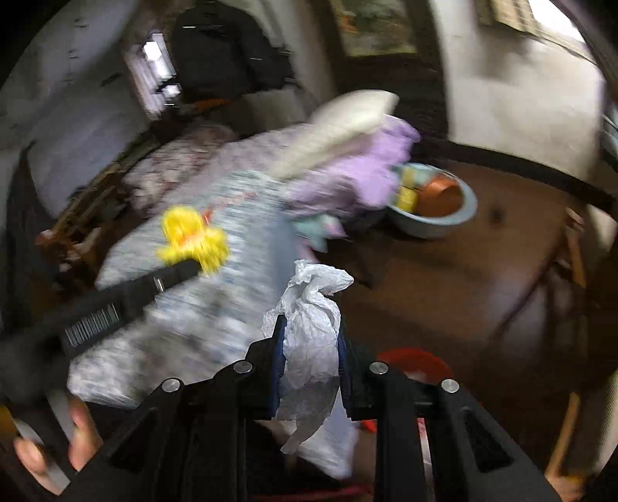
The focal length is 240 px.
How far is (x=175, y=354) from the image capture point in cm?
24.8

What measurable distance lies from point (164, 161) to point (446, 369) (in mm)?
1756

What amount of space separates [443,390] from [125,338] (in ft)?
1.404

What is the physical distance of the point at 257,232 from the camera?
1.553 ft

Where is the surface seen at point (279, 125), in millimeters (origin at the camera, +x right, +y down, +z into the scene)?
(-228, -1012, 1532)

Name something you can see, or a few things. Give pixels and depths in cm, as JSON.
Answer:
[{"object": "pale blue basin", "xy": [432, 224], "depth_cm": 74.7}, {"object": "crumpled white plastic bag", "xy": [313, 328], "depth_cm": 11.1}, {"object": "copper-coloured bowl", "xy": [440, 197], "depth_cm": 74.7}]

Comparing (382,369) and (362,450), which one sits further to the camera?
(362,450)

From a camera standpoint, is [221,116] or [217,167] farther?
[221,116]

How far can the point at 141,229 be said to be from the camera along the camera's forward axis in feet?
1.816

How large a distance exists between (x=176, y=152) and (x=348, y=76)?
3.900ft

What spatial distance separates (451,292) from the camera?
710 millimetres

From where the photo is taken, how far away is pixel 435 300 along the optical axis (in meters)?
0.712

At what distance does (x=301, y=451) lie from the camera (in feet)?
0.850

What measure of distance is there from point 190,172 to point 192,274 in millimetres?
1530

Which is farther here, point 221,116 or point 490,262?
point 221,116

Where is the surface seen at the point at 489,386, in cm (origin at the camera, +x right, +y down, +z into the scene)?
(51.8, 35.6, 47.4)

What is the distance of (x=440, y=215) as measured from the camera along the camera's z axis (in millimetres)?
785

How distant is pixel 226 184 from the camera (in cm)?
51.8
